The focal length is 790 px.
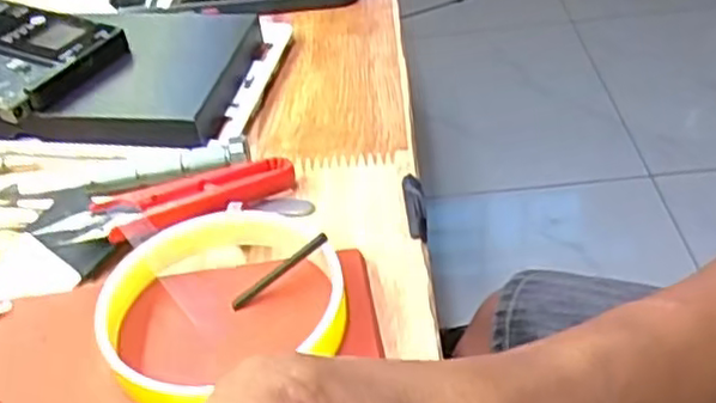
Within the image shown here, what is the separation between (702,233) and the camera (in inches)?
59.26

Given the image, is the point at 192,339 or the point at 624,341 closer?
the point at 624,341

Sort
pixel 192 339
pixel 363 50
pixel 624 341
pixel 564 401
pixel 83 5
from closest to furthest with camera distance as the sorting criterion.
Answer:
1. pixel 564 401
2. pixel 624 341
3. pixel 192 339
4. pixel 363 50
5. pixel 83 5

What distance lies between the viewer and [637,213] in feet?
4.887

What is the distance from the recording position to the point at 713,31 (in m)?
1.557

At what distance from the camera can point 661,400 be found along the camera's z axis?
0.201 metres

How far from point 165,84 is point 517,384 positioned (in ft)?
0.844

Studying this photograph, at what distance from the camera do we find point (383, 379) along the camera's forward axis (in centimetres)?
16.3

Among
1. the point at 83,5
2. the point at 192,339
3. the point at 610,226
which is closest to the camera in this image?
the point at 192,339

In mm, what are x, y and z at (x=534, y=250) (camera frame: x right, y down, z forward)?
(338, 94, 1504)

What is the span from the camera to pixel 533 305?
53.4 cm

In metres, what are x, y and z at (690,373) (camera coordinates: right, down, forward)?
(0.089, 0.046, 0.209)

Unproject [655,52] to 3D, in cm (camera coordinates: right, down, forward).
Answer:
(58.3, -29.3, 154.3)

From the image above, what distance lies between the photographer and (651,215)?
1497mm

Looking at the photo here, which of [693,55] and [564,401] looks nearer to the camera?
[564,401]

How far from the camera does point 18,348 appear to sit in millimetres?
275

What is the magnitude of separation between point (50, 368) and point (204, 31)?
20.6cm

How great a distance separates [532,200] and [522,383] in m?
1.267

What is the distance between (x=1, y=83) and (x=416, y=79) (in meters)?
1.187

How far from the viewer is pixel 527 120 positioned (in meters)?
1.570

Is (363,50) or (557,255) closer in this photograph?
(363,50)

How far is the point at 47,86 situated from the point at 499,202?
110.3 centimetres

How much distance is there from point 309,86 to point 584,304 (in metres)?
0.246
